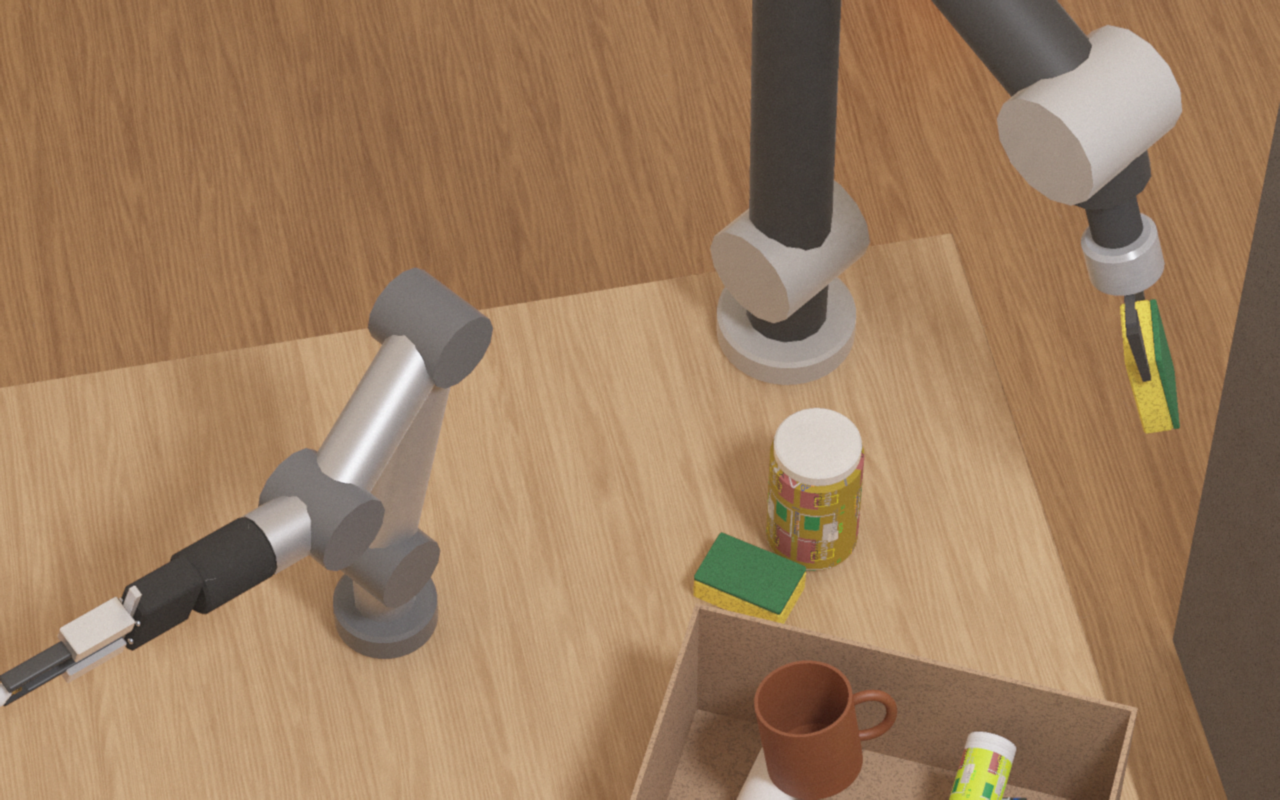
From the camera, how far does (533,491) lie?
12.502 ft

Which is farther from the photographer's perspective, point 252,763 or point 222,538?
point 252,763

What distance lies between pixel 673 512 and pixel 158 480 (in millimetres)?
496

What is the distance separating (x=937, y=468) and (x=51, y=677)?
3.148 feet

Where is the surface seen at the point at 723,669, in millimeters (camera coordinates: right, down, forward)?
(76, 244, 3594)

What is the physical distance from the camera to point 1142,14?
5346mm

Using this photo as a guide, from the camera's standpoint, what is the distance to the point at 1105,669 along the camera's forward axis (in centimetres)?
471.9

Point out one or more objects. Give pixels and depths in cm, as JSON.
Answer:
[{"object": "sponge", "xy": [749, 580], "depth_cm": 370.8}, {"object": "jar", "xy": [815, 488], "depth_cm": 364.7}]

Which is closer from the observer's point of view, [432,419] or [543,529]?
[432,419]

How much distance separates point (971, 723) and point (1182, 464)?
1.416 metres

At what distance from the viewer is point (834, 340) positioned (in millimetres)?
3877

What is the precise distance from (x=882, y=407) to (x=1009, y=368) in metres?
1.140

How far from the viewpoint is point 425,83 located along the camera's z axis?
17.289 ft

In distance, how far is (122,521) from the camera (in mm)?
3788

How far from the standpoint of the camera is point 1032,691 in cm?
348.2

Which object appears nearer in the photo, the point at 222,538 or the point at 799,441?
the point at 222,538

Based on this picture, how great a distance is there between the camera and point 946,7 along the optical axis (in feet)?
10.778

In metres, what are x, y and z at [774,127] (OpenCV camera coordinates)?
(0.123, -0.249, 3.630)
